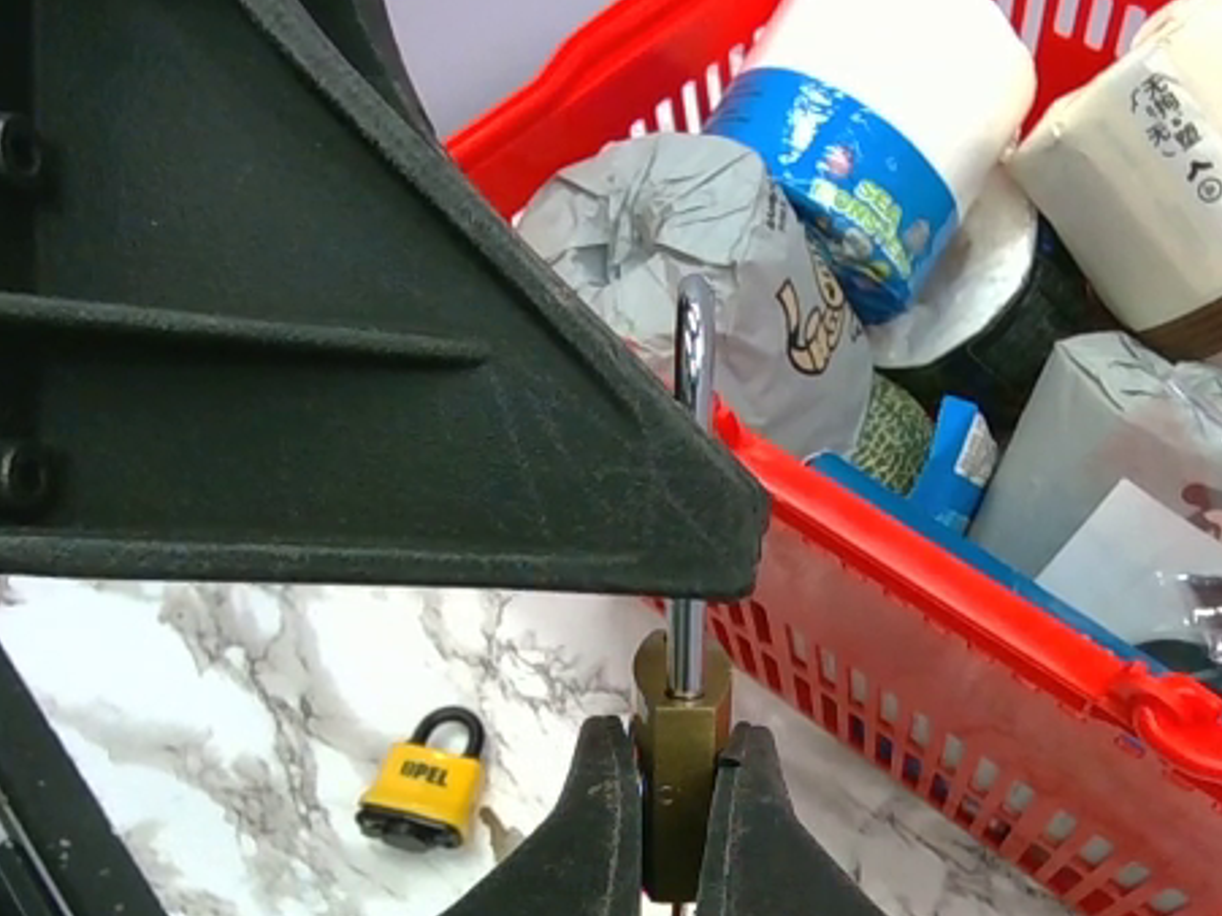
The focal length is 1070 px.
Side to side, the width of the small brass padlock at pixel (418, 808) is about 1.7 inches.
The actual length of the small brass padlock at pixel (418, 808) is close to 2.7 inches.
